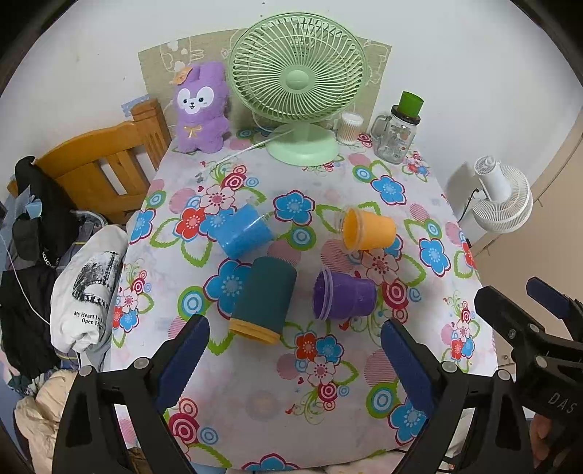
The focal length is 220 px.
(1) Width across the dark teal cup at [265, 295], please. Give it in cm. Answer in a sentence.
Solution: The span of the dark teal cup at [265, 295] from edge to edge is 6.3 cm.
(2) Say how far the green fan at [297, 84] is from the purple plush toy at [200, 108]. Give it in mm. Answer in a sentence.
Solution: The real-world distance between the green fan at [297, 84] and the purple plush toy at [200, 108] is approximately 246 mm.
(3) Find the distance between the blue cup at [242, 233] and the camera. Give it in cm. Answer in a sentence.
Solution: The range from the camera to the blue cup at [242, 233] is 30.7 cm.
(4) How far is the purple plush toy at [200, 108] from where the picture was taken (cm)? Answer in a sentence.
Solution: The estimated depth of the purple plush toy at [200, 108] from the camera is 37.7 cm.
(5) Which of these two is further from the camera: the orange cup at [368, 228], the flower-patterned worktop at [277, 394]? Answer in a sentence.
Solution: Of the orange cup at [368, 228] and the flower-patterned worktop at [277, 394], the camera is farther from the orange cup.
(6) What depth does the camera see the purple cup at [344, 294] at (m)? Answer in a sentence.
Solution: The camera sees the purple cup at [344, 294] at a depth of 0.263 m.
